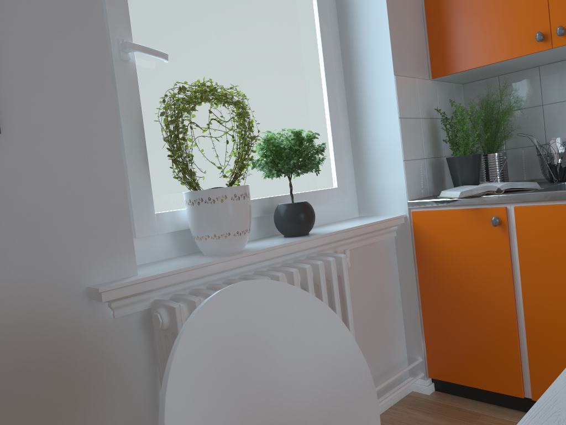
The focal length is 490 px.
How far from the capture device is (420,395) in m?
2.17

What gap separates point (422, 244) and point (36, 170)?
5.16 feet

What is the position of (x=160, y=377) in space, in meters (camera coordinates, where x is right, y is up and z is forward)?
(-0.30, -0.47, 1.35)

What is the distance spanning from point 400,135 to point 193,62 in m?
0.96

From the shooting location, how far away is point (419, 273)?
215cm

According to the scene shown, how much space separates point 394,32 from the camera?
2153mm

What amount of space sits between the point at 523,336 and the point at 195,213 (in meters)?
1.35

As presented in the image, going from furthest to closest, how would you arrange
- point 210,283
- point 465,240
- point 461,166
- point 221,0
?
point 461,166 > point 465,240 > point 221,0 > point 210,283

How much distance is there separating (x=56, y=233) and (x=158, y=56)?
0.66m

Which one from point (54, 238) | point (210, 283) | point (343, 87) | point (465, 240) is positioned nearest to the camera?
point (54, 238)

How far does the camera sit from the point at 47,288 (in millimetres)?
1170

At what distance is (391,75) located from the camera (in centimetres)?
214

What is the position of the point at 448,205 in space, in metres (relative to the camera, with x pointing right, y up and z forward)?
(0.74, 0.01, 2.02)

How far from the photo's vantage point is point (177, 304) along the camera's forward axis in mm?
1266

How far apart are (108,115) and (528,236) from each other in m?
1.52

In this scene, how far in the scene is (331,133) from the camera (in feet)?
7.21

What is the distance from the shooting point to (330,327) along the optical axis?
0.81 m

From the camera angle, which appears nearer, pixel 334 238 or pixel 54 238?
pixel 54 238

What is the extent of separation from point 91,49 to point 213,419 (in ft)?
3.40

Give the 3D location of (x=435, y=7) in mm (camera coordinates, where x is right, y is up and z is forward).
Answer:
(778, 929, 2282)

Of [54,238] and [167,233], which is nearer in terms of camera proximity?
[54,238]

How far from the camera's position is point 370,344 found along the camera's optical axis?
6.75 ft
